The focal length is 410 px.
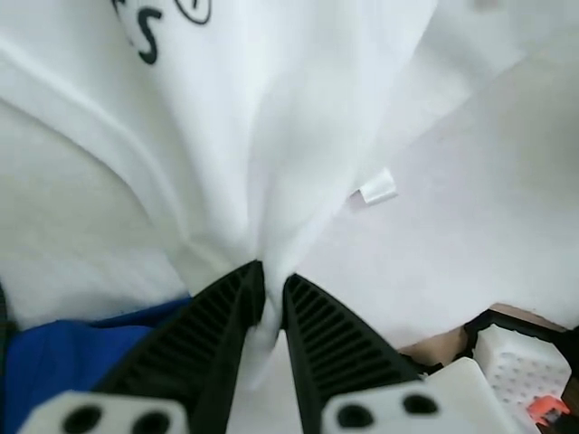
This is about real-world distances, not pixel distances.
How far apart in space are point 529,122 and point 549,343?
0.134m

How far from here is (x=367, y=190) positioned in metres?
0.166

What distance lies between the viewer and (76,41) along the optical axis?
0.124 meters

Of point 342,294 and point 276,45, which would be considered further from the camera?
point 342,294

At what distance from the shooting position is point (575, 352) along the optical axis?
0.228 m

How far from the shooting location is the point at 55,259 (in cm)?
16.8

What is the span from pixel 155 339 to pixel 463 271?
0.509ft

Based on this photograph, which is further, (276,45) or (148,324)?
(148,324)

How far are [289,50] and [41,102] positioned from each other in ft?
0.262

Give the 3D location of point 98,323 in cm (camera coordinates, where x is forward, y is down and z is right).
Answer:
(18.4, 4.9, -8.1)

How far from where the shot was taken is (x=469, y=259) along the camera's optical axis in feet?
0.637

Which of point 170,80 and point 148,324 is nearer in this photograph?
point 170,80

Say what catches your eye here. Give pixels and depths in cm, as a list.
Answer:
- blue shirt (62,361): 16.8 cm
- white shirt (271,117): 13.5 cm
- loose white tag (378,189): 16.6 cm

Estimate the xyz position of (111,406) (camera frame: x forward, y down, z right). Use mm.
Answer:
(72, 34, -30)

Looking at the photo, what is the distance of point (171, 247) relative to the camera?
0.517 feet

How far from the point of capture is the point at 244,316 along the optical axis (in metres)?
0.119

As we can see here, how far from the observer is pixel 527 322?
0.223 metres

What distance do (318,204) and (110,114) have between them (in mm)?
75
